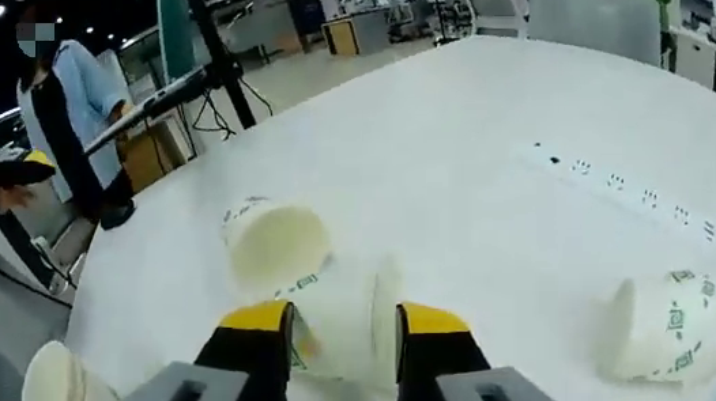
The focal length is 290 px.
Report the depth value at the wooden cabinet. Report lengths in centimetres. 157.9 centimetres.
